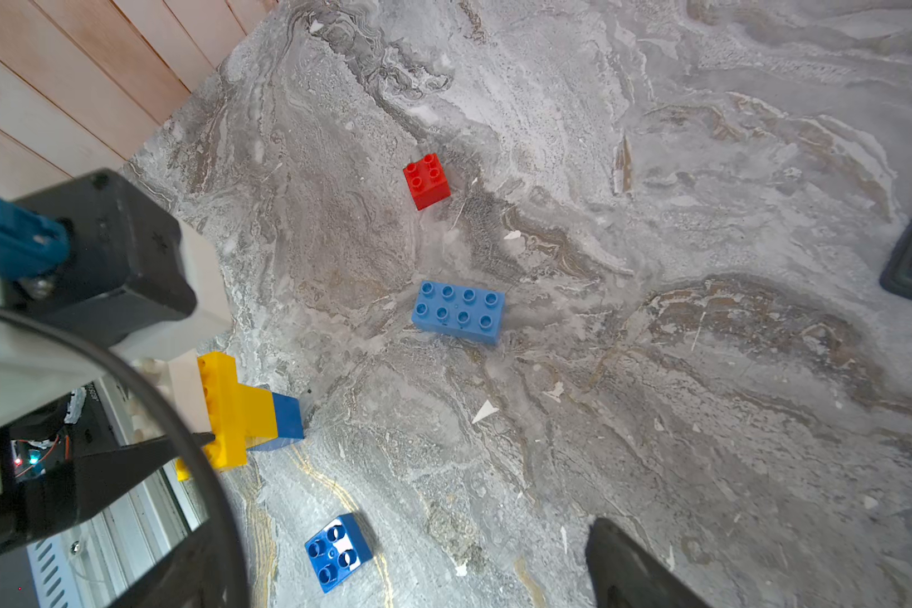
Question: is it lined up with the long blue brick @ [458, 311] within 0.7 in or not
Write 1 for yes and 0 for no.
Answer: 0

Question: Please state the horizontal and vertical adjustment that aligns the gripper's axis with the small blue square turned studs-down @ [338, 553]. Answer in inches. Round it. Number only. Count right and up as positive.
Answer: [-2, -6]

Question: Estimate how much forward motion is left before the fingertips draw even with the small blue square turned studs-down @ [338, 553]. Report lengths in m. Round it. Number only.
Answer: 0.10

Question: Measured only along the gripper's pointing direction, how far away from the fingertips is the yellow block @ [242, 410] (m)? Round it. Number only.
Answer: 0.12

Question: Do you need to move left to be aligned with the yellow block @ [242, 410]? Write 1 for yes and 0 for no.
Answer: 1

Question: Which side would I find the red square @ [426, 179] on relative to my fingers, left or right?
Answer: right

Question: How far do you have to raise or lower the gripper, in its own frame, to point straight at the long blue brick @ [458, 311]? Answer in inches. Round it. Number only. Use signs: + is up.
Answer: -1

